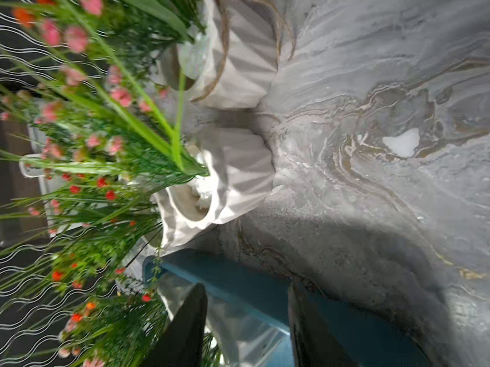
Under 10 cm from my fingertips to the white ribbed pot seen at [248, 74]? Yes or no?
no
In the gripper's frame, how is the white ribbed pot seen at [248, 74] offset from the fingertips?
left: 0.2 cm, up: 8.1 cm and forward: 13.3 cm
